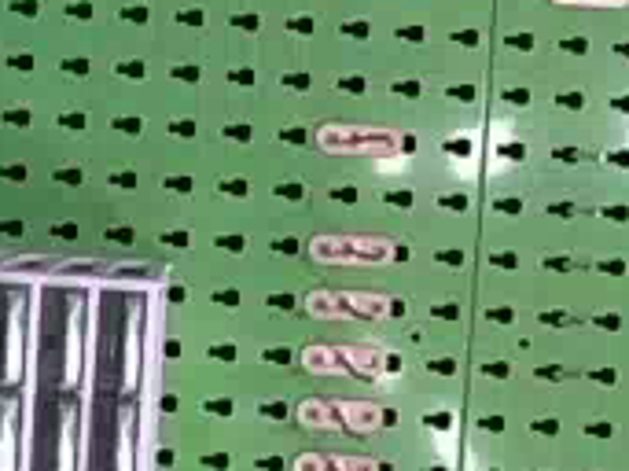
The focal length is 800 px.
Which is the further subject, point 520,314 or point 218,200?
point 520,314

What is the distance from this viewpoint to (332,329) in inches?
28.91

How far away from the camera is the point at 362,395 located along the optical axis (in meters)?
0.743

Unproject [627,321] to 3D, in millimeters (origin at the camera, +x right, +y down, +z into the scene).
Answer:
(281, 78, 773)

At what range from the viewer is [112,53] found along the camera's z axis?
2.264 feet

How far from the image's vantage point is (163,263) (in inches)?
27.26

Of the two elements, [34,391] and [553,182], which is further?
[553,182]

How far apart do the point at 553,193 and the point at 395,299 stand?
17.3 centimetres

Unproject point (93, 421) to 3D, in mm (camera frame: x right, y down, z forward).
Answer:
(-159, 134, 561)

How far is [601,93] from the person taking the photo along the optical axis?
0.755 m

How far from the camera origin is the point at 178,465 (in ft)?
2.372

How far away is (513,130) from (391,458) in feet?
1.042

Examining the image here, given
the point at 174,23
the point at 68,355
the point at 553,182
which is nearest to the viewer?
the point at 68,355

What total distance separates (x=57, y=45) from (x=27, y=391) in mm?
314

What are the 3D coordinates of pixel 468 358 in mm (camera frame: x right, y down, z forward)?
(137, 111, 755)

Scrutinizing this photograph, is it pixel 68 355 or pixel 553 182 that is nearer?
pixel 68 355

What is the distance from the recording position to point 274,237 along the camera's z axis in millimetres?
721

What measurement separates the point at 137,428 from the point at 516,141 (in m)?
0.423

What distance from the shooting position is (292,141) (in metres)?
0.751

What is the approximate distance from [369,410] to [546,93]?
1.079 feet

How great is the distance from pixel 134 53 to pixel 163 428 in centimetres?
34.1

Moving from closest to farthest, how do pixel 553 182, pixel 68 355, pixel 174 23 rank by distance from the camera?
pixel 68 355
pixel 174 23
pixel 553 182

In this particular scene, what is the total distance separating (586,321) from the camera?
2.529 feet
